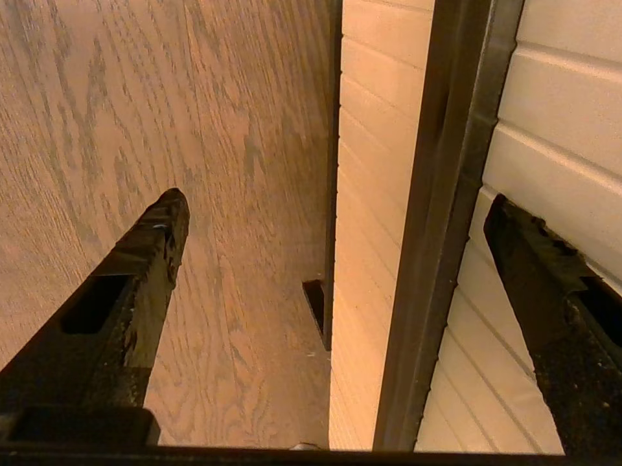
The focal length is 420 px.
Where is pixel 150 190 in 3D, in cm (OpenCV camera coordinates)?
(-15.2, -4.0, 39.2)

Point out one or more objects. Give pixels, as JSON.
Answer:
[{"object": "slot handle", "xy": [442, 195]}]

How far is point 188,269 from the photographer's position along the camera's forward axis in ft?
1.468

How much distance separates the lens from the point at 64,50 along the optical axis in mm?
321

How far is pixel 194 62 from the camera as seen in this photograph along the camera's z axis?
1.163 feet

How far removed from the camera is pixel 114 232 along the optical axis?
40.5cm

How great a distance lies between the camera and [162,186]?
0.393m

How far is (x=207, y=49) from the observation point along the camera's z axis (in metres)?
0.354

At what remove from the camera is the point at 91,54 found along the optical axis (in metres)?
0.328

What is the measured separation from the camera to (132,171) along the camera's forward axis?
37.8cm

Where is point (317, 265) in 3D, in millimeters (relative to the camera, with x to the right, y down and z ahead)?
(8, 39, 509)
